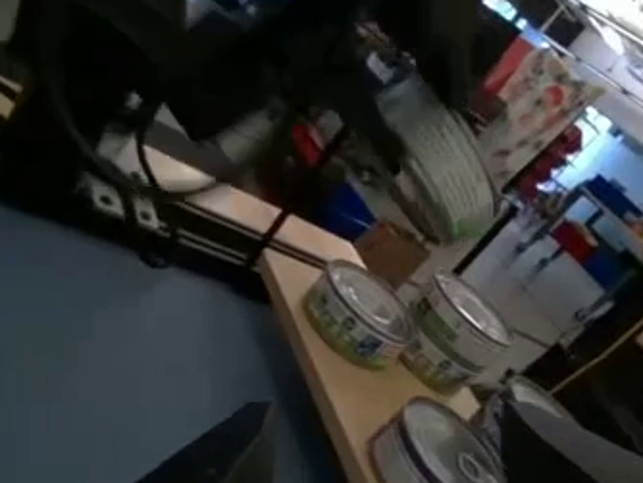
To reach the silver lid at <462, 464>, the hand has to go right.
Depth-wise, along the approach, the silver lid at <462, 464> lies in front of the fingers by 220 millimetres.
